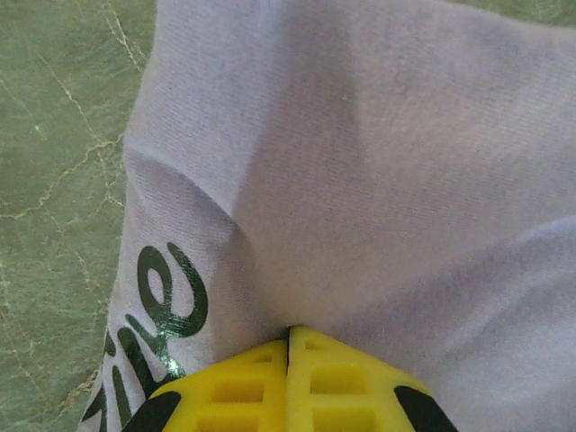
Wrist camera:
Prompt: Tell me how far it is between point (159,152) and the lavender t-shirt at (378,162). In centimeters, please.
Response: 5.6 centimeters or so.

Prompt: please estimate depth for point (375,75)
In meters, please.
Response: Estimated at 0.090 meters.

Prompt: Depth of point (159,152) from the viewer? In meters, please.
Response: Around 0.086 meters.

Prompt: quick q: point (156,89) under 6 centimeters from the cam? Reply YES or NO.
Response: NO.

